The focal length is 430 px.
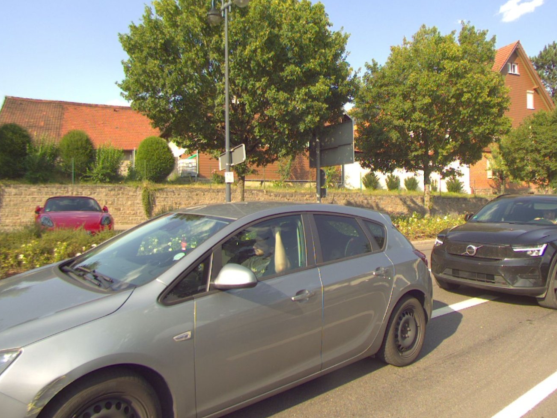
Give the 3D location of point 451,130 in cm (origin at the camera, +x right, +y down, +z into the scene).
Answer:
(865, -376, 2103)

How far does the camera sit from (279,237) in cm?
331

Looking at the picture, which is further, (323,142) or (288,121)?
(323,142)

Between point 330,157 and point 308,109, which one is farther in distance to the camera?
point 330,157

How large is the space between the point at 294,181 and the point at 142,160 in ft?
33.7

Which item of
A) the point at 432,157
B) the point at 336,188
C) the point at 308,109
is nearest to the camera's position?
the point at 308,109

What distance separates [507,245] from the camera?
5838 millimetres

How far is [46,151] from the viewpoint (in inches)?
809

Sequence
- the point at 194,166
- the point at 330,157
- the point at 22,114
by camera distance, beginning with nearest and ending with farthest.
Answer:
the point at 330,157
the point at 194,166
the point at 22,114

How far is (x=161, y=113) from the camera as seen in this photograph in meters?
13.2

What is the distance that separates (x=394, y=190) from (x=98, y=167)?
1865cm

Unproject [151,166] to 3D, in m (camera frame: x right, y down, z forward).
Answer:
(-6.64, -2.16, 22.34)

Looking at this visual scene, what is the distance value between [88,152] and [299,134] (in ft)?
44.4

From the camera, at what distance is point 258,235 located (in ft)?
11.0

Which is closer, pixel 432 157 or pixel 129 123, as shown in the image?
pixel 432 157

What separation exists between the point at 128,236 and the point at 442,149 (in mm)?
16384

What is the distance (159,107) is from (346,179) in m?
19.4

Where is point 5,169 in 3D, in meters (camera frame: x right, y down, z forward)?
(-12.80, -1.78, 20.14)

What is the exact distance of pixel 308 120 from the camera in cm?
1195

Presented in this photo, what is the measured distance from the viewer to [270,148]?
1465 cm

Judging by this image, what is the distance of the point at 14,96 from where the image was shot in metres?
40.0

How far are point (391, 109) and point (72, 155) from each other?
50.4ft

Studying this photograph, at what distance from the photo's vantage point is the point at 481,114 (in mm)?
16868
